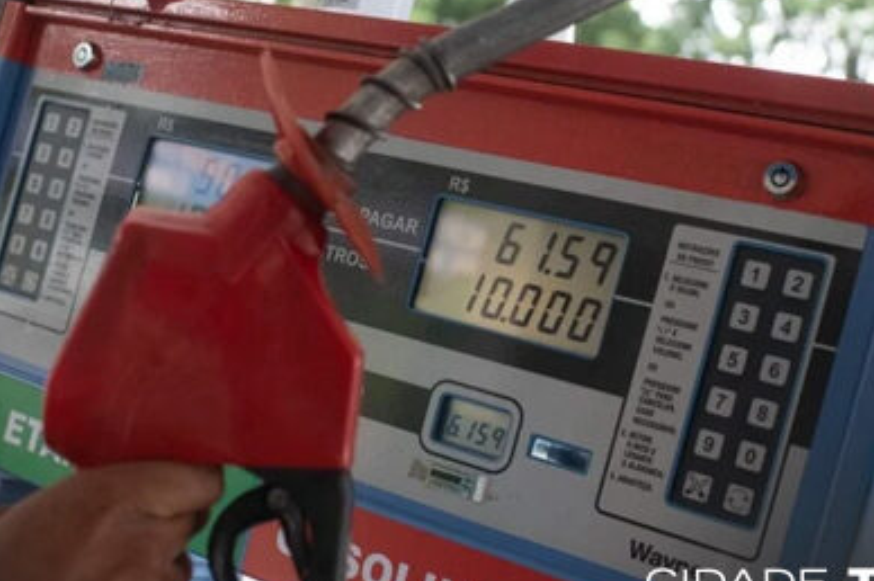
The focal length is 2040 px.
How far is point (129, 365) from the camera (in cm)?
99.6
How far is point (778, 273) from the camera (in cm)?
116.0
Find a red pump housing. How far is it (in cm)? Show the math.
Position in the image: (210, 343)
Edge pixels: (46, 419), (325, 291)
Apparent size = sqrt((325 - 46)^2 + (419 - 291)^2) = 307 px
True size: about 15.1 cm
Distance = focal length * true size / apparent size = 2040 * 15.1 / 307 = 100.3 cm
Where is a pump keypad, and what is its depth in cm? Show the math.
Position in the image: (748, 383)
Edge pixels: (712, 514), (785, 253)
Apparent size = sqrt((785 - 712)^2 + (514 - 253)^2) = 271 px
True size: about 15.4 cm
Distance = focal length * true size / apparent size = 2040 * 15.4 / 271 = 115.9 cm
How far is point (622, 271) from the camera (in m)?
1.215
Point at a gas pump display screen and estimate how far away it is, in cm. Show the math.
Position in the image: (521, 275)
Edge pixels: (424, 255), (613, 293)
Apparent size = sqrt((613 - 424)^2 + (293 - 255)^2) = 193 px
True size: about 11.9 cm
Distance = focal length * true size / apparent size = 2040 * 11.9 / 193 = 125.8 cm
